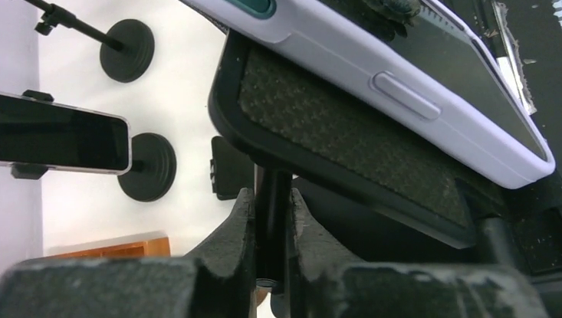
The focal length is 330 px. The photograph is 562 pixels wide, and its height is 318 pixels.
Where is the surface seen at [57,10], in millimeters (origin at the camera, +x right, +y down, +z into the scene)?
(-301, -201, 437)

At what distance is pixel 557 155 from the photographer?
0.35 meters

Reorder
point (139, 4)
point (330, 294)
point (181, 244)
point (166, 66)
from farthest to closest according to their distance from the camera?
point (139, 4) > point (166, 66) > point (181, 244) > point (330, 294)

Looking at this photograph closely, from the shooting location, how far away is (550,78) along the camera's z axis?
13.99 inches

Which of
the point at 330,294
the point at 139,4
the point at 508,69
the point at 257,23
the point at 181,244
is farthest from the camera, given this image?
the point at 139,4

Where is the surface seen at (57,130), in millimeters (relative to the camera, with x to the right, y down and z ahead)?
(-241, -31, 352)

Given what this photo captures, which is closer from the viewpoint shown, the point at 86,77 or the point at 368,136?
the point at 368,136

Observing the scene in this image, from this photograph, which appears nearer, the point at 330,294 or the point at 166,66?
the point at 330,294

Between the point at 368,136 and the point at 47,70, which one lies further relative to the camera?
the point at 47,70

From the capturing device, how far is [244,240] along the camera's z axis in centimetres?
8.9

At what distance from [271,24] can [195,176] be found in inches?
17.98

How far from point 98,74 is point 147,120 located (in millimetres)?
154

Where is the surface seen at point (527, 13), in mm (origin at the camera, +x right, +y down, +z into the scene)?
(277, -163, 369)

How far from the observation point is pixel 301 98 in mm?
77

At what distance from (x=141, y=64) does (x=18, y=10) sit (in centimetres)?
35.3

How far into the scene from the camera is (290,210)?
11.0 cm

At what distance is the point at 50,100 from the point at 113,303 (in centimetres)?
40.6

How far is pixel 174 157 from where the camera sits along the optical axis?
20.54 inches

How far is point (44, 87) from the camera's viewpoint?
25.66 inches

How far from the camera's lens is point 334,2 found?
72 mm

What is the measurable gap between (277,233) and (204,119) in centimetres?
44.0

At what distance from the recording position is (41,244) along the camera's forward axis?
612 mm

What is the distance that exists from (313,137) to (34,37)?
0.83 metres
